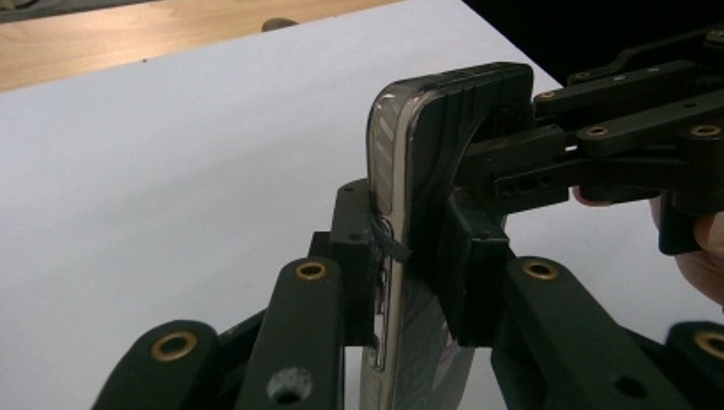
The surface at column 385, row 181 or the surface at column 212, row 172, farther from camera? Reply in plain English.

The surface at column 212, row 172 is further away.

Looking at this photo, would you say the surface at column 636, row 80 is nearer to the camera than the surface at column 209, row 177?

Yes

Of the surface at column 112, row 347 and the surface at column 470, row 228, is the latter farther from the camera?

No

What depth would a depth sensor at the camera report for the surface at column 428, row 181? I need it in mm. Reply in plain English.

Roughly 88 mm from the viewpoint.

